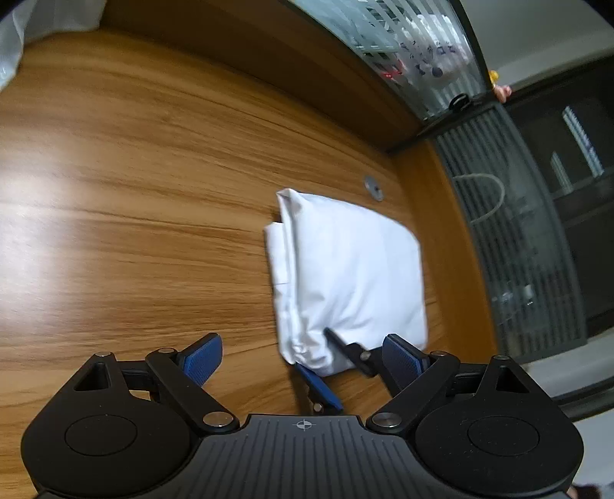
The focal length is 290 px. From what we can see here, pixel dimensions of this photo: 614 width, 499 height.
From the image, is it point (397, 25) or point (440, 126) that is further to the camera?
point (440, 126)

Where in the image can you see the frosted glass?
(425,50)

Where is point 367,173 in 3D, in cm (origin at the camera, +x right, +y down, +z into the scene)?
(12.3, -17.5, 52.3)

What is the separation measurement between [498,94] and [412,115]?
8.45 inches

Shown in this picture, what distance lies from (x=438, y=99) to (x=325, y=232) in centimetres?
44.9

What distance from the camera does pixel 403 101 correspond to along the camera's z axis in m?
0.476

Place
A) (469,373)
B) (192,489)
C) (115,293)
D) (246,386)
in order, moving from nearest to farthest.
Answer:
(192,489), (469,373), (115,293), (246,386)

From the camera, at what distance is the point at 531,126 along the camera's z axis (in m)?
1.001

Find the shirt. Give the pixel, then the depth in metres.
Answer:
(345, 276), 0.275 metres

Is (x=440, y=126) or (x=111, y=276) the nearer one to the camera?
(x=111, y=276)

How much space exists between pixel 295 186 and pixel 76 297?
273mm

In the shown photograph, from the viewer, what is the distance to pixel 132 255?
0.610ft

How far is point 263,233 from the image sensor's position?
0.285m

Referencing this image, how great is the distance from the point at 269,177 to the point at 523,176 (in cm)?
51.2

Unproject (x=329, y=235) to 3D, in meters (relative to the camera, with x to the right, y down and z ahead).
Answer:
(0.026, -0.029, 0.276)

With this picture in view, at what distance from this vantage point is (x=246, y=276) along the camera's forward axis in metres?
0.255

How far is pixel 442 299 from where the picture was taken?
582 mm

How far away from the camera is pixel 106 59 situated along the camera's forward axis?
193 mm

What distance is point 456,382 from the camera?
7.6 cm
